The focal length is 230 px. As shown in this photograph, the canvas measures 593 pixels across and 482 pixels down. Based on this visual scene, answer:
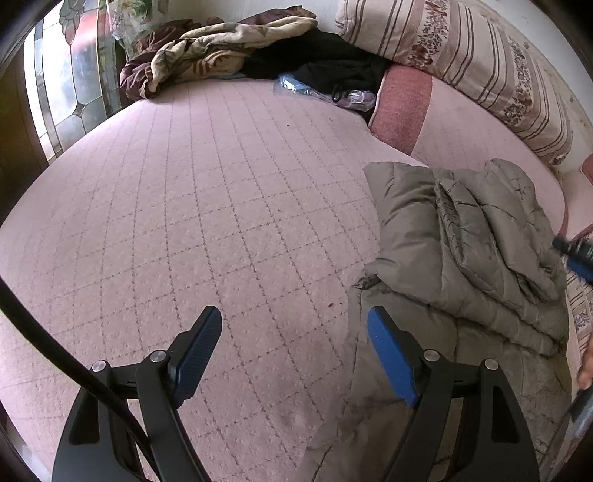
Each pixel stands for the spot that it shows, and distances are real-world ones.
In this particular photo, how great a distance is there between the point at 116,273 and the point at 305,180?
232 millimetres

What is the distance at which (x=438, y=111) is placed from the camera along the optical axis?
0.372m

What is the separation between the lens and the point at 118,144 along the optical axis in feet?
0.847

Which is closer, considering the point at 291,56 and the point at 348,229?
the point at 348,229

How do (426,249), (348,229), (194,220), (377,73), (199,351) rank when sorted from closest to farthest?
(199,351) < (426,249) < (194,220) < (348,229) < (377,73)

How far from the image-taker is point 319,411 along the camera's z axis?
133 mm

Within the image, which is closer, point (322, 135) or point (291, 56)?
point (322, 135)

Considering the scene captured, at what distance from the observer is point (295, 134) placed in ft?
1.101

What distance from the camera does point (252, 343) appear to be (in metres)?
0.153

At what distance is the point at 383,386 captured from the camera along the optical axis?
0.112m

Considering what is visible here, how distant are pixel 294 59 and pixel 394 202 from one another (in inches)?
20.29

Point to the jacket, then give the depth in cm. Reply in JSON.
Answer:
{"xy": [463, 252], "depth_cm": 16.5}

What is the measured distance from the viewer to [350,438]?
94 mm

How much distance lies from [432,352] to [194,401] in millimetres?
144

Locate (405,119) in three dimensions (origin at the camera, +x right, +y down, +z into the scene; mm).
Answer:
(245, -289, 412)

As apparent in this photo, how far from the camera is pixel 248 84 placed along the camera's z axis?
0.433 m

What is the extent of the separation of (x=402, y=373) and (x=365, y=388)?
2.38 inches

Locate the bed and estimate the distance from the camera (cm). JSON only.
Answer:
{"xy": [208, 208], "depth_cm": 21.7}

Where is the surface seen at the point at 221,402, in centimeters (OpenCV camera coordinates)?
(-5.0, 10.4, 12.2)
